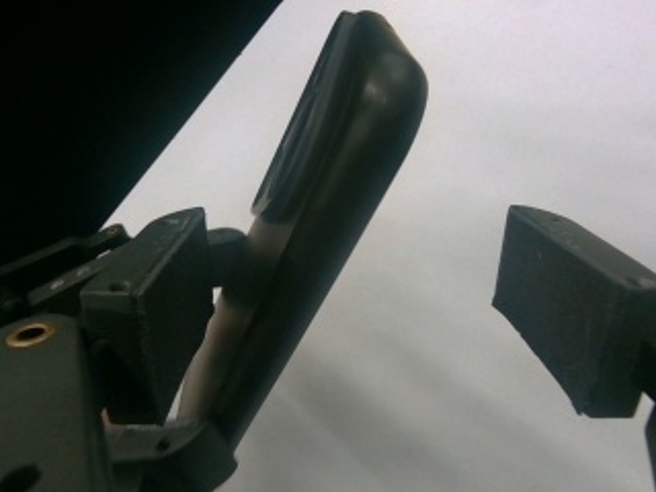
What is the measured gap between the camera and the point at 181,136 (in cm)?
49.3

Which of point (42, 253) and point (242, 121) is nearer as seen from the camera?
point (42, 253)

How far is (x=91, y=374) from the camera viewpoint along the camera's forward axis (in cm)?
6.5

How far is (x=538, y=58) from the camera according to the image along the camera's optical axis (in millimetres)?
273

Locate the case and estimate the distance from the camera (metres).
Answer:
[331, 206], 0.091 metres

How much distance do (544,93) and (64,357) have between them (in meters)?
0.27

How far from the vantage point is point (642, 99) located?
8.76 inches

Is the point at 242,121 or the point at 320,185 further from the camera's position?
the point at 242,121

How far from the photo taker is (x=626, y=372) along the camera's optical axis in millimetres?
69

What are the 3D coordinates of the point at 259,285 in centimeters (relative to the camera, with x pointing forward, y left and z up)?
(10.6, 1.6, -1.0)

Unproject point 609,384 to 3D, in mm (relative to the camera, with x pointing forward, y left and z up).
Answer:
(71, -45, -22)

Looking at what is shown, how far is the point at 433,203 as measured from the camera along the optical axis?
0.851ft

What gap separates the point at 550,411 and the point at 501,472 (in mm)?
31

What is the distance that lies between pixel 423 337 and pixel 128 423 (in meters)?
0.17

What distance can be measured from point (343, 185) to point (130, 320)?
1.81 inches

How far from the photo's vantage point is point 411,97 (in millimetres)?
83

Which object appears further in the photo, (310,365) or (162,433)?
(310,365)

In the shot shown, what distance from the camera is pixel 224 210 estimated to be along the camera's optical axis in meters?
0.37
